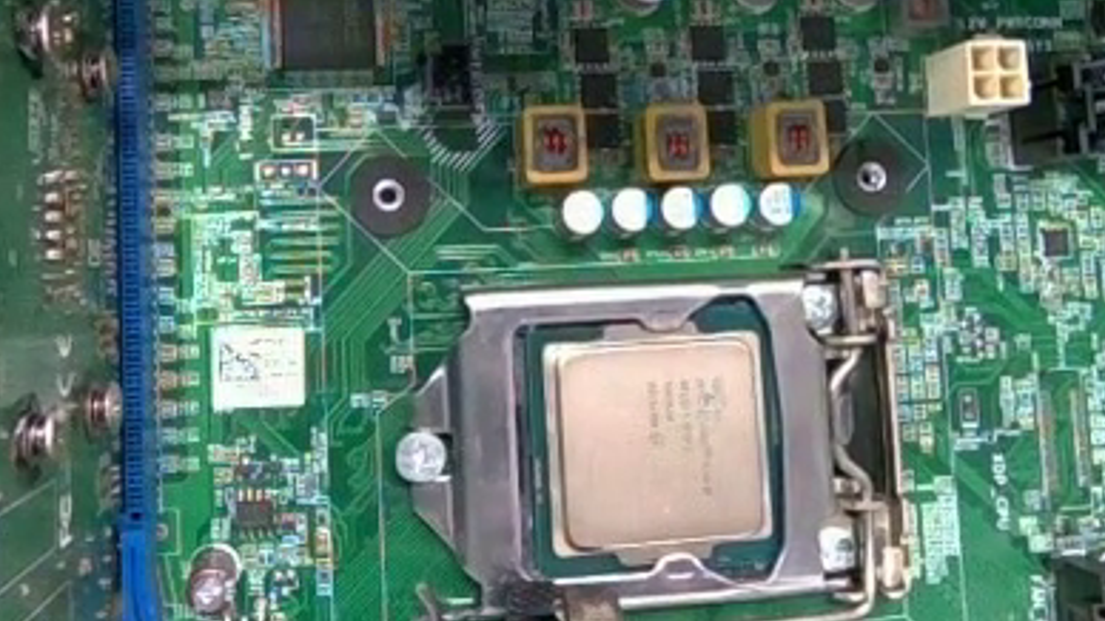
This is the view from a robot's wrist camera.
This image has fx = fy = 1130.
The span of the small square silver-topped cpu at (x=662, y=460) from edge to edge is 3.1 cm.
